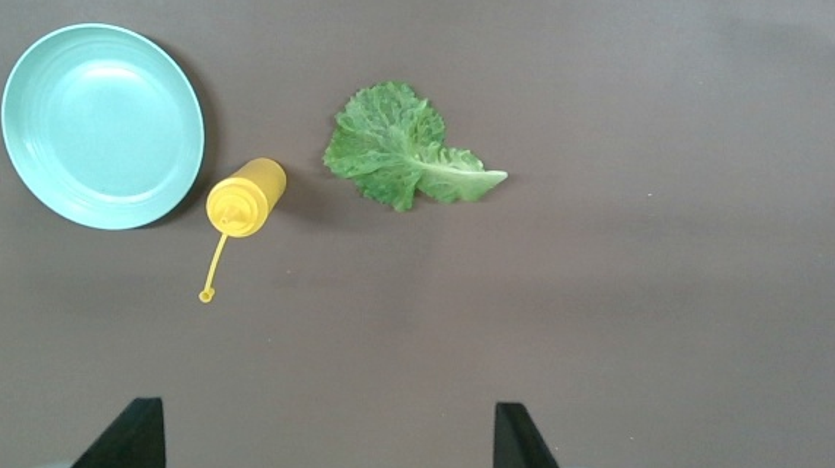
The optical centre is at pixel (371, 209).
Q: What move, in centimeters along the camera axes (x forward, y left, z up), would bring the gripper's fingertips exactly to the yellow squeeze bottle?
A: [26.5, 8.9, 6.4]
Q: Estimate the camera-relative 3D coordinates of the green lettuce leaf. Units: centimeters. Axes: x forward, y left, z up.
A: [54.9, -1.4, 6.2]
